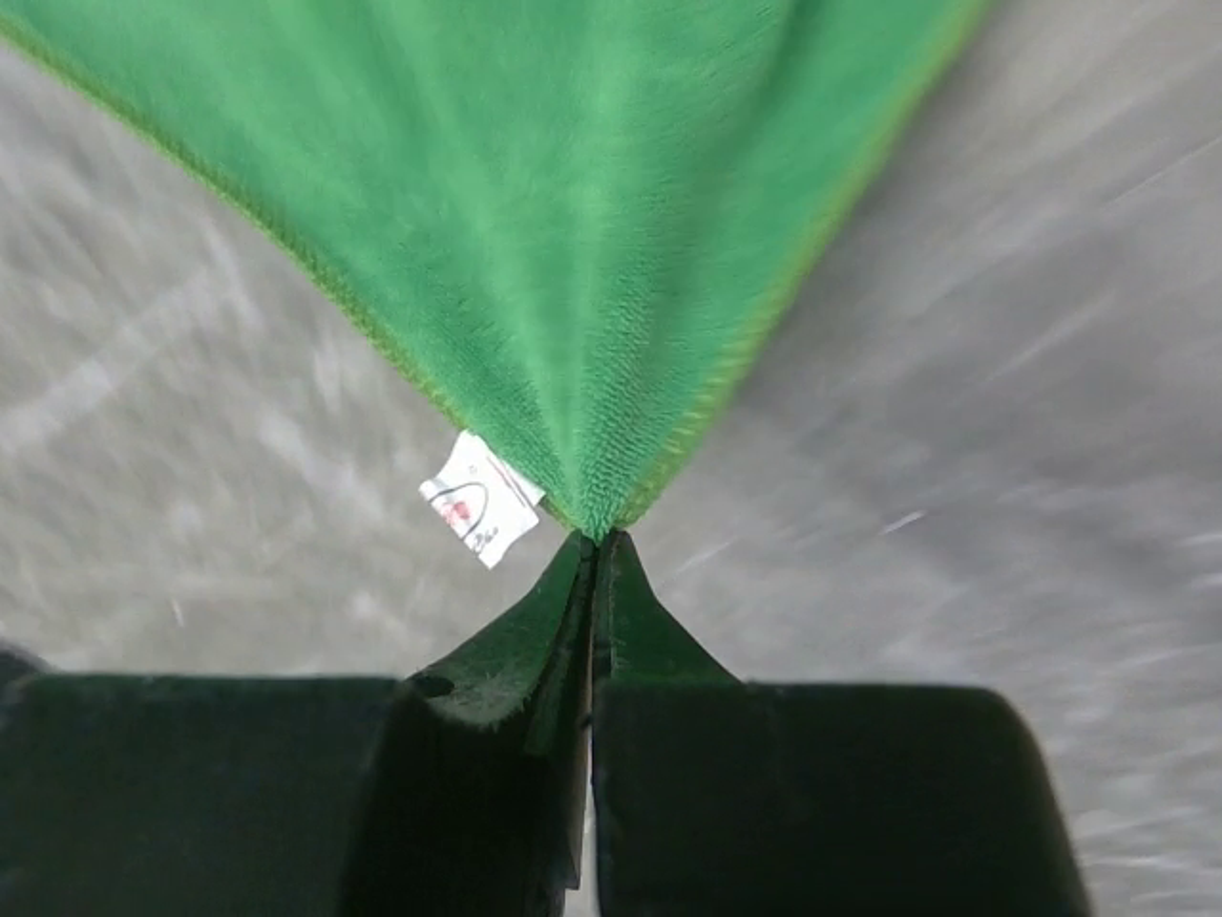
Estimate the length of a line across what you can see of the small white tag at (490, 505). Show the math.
Actual size: about 3.3 cm
Endpoints: (447, 462), (521, 536)
Size in the image = sqrt((521 - 447)^2 + (536 - 462)^2) = 105 px
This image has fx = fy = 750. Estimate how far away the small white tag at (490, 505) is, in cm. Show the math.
Depth = focal length * actual size / size in the image = 750 * 3.3 / 105 = 23.6 cm
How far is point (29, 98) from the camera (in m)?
0.193
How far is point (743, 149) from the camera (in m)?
0.173
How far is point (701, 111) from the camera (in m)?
0.170
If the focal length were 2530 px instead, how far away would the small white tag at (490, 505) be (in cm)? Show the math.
Depth = focal length * actual size / size in the image = 2530 * 3.3 / 105 = 79.5 cm
